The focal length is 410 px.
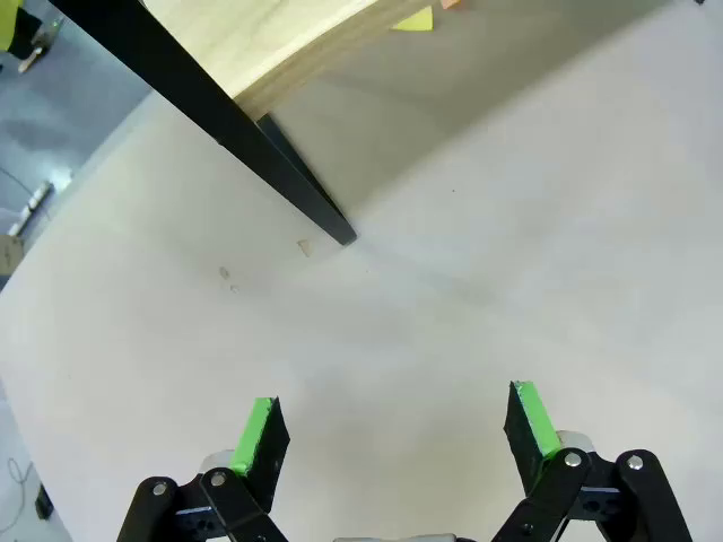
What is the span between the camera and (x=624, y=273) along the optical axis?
8.53 inches

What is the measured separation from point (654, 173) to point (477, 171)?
0.125 m

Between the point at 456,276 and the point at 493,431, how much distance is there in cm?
9.5

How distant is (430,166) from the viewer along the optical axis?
24.8cm

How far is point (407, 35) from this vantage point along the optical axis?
0.869 feet

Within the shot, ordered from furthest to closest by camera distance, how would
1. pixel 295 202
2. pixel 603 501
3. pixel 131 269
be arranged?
pixel 131 269
pixel 295 202
pixel 603 501

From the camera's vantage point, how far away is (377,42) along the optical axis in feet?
0.881

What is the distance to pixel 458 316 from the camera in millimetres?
234

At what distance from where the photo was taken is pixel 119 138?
4.684 feet

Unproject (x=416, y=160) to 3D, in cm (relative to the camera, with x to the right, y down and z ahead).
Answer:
(3.2, -7.4, 25.0)

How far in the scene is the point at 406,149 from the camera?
253mm

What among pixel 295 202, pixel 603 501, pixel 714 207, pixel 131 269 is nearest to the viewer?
pixel 603 501

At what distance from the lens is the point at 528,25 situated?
0.817 feet

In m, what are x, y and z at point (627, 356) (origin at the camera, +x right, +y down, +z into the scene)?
(0.158, 0.047, 0.210)

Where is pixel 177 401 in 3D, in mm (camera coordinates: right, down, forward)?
(-133, 87, 260)

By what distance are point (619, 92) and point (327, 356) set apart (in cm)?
27.0

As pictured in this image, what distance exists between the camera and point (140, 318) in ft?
0.902

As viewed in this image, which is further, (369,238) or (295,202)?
(369,238)

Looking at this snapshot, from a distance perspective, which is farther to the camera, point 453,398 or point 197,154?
point 197,154

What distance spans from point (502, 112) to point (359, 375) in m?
0.191

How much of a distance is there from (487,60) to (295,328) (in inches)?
8.83

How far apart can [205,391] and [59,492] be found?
9.00 inches

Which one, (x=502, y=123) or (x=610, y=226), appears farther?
(x=502, y=123)
